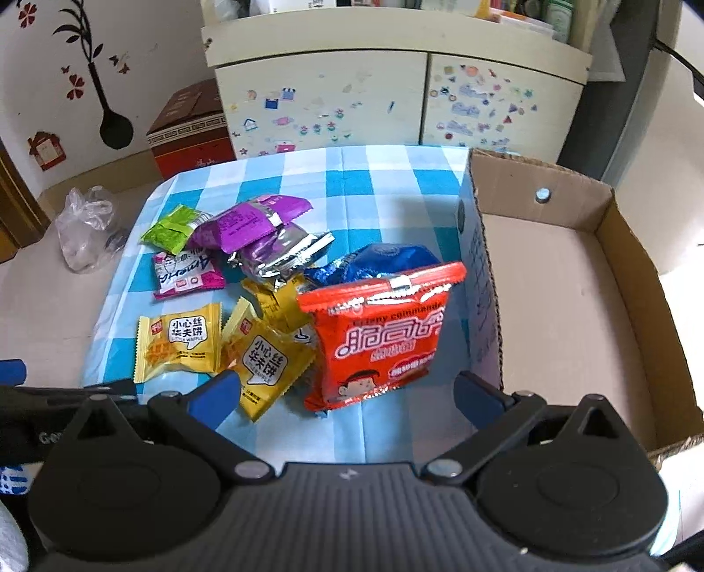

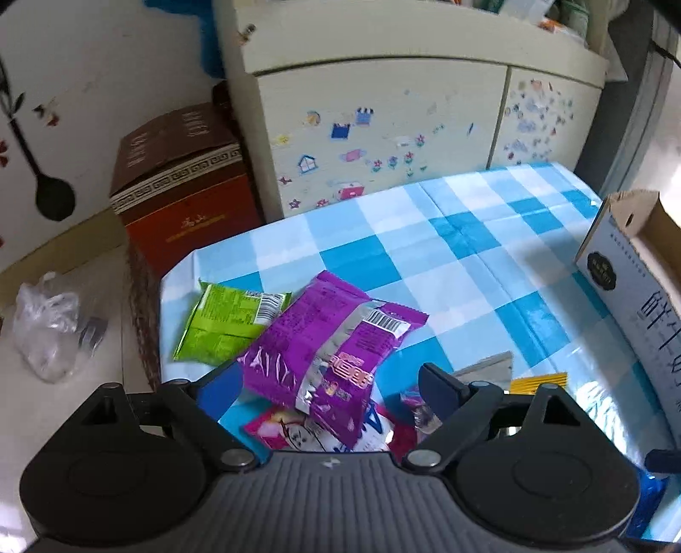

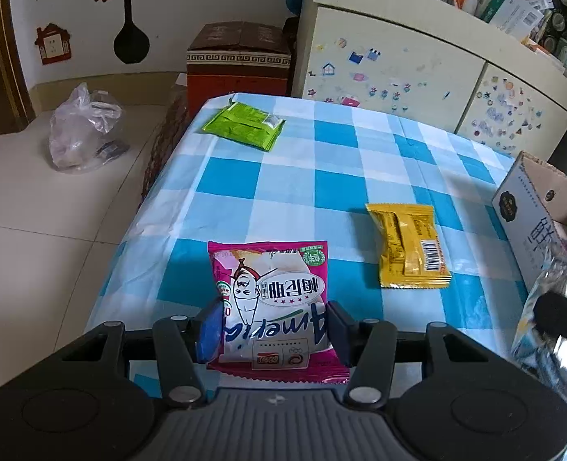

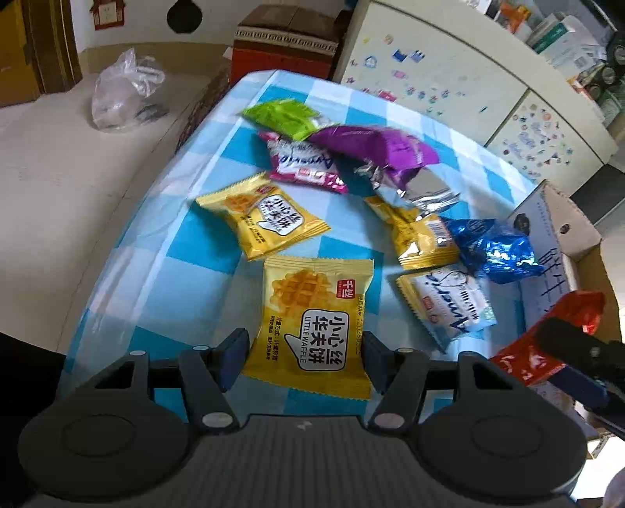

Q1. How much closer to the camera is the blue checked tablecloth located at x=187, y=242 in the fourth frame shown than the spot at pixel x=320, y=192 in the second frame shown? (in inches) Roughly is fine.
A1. 4 inches

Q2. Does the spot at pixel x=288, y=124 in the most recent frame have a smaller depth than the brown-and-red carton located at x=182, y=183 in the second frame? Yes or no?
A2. yes

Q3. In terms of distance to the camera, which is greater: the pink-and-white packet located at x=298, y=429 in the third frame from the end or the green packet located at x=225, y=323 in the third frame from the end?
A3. the green packet

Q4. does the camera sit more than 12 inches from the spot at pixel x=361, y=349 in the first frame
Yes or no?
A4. no

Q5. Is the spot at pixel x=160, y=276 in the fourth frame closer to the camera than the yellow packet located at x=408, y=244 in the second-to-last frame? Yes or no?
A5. yes

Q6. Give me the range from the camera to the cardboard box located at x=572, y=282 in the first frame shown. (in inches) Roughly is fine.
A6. ~10 inches

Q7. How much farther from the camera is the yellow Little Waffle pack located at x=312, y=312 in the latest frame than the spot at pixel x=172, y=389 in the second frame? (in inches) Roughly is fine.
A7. 2 inches

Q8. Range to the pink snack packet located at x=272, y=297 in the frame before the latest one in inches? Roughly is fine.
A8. ~5 inches

